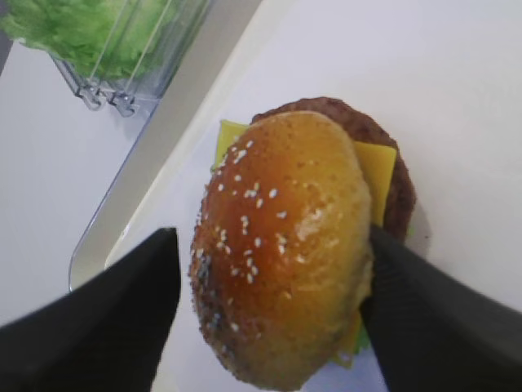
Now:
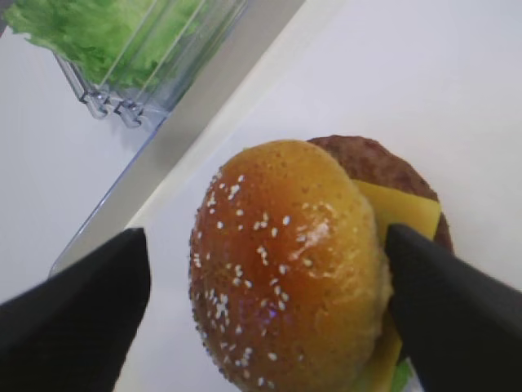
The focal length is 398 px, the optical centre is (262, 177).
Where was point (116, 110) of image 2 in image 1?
[111, 102]
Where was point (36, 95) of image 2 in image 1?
[46, 99]
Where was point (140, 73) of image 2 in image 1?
[128, 63]
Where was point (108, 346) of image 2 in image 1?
on the gripper
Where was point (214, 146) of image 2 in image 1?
[206, 127]
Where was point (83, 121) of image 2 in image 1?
[89, 119]
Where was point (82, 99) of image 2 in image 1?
[78, 93]
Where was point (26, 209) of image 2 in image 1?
[47, 207]
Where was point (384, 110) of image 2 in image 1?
[356, 73]
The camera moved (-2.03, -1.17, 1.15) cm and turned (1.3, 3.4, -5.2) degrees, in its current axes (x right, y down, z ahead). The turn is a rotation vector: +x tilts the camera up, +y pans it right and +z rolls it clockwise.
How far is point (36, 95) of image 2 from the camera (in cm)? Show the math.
In image 1: (46, 99)
Lens distortion: small
With the camera's turn undone = (46, 99) rotated by (-1.3, -3.4, 5.2) degrees = (23, 85)
Disparity in x = 23 - 36 = -13 px
Pixels from centre = 23 - 262 = -239 px
Depth = (focal length * move right - pixels from centre * move ahead) / disparity = (398 * (-2.03) - (-239) * 1.15) / (-13) = (-807.94 - (-274.85)) / (-13) = -533.09 / (-13) = 41.0 cm
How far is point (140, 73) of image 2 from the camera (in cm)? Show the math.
In image 1: (128, 63)
Lens distortion: small
With the camera's turn undone = (128, 63) rotated by (-1.3, -3.4, 5.2) degrees = (113, 57)
Disparity in x = 113 - 140 = -27 px
Pixels from centre = 113 - 262 = -149 px
Depth = (focal length * move right - pixels from centre * move ahead) / disparity = (398 * (-2.03) - (-149) * 1.15) / (-27) = (-807.94 - (-171.35)) / (-27) = -636.59 / (-27) = 23.6 cm
